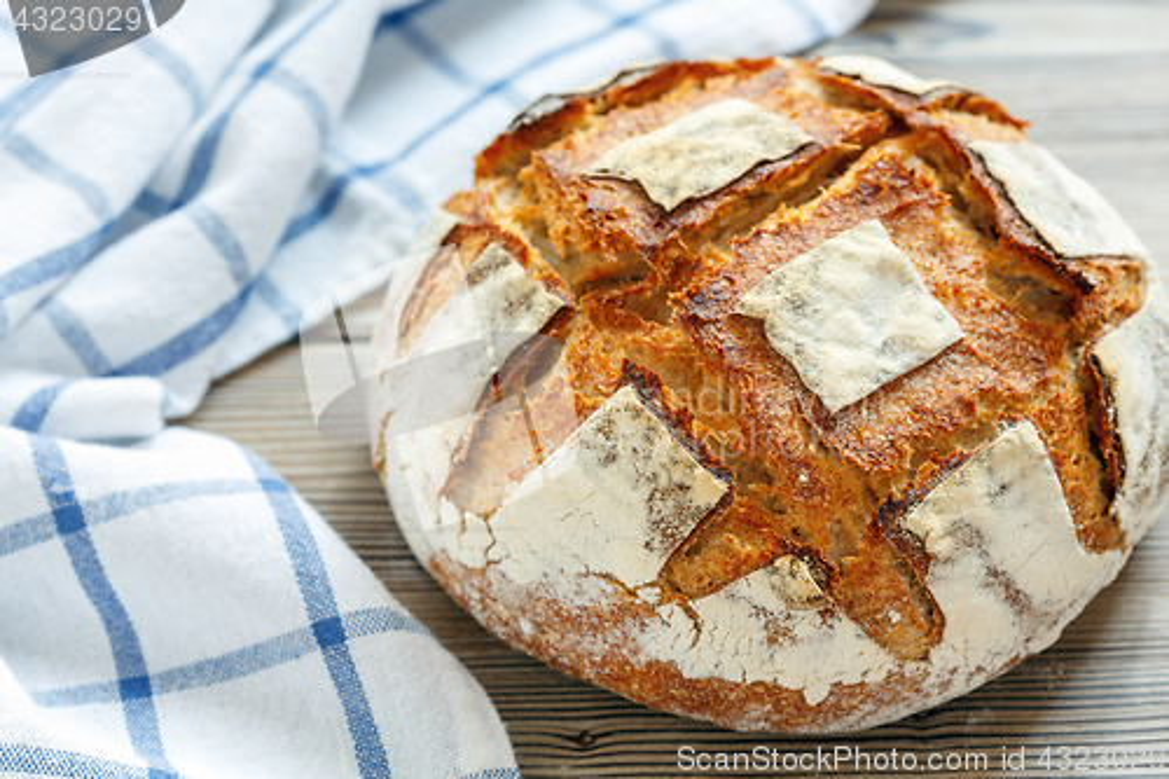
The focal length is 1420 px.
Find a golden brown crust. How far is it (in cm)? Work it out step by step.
Position in the image: (756, 391)
Edge pixels: (398, 349), (1142, 300)
Span in the image = sqrt((1142 - 398)^2 + (349 - 300)^2) = 746 px
True span ≈ 21.0 cm
Depth = focal length * true span / span in the image = 1420 * 21.0 / 746 = 40.0 cm
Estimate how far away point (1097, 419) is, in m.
0.40
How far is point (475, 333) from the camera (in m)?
0.41
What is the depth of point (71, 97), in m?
0.49
